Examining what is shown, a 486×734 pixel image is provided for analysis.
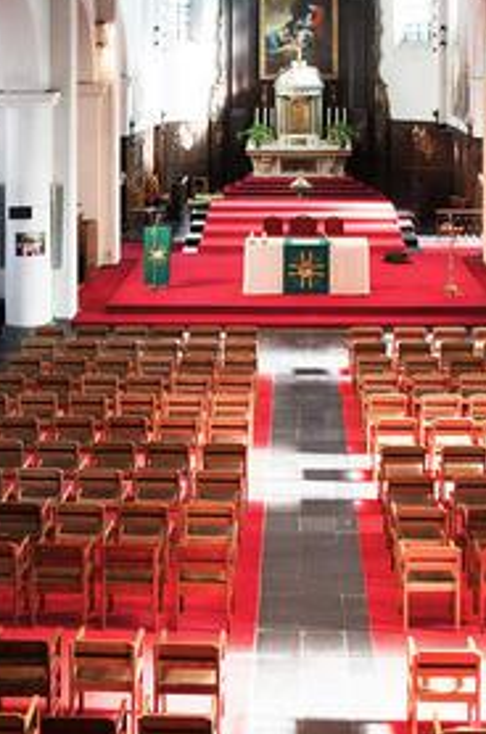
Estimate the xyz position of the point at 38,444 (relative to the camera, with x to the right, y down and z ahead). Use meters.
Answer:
(-2.22, 0.84, 22.09)

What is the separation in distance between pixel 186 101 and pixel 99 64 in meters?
16.2

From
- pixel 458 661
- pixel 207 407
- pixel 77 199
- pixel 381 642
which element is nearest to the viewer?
pixel 458 661

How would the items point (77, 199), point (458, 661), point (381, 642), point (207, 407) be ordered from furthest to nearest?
point (77, 199) > point (207, 407) > point (381, 642) > point (458, 661)

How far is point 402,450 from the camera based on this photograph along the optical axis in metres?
21.9

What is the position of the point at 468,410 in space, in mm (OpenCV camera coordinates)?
(2697, 520, 24308)

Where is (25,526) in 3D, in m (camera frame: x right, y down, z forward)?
(-2.07, 1.51, 19.29)

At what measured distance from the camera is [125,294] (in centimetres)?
3845

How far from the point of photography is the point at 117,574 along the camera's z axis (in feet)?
58.4

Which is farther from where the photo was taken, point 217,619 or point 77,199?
point 77,199

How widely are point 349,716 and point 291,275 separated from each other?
22732 millimetres

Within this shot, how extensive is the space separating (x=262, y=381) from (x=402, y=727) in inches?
613

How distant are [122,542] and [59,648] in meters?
2.22

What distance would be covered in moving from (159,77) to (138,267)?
42.3 ft

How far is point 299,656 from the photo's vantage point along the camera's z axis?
1718 centimetres

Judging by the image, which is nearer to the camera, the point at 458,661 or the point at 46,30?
the point at 458,661

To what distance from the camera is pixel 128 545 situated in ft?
60.6

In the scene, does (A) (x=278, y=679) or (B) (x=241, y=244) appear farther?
(B) (x=241, y=244)

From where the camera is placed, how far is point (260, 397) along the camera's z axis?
29.3 meters

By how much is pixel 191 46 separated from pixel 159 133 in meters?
3.58

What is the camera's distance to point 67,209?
36.4m

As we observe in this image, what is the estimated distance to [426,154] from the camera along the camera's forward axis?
54.5 meters

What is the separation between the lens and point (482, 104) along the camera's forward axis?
46.0 meters
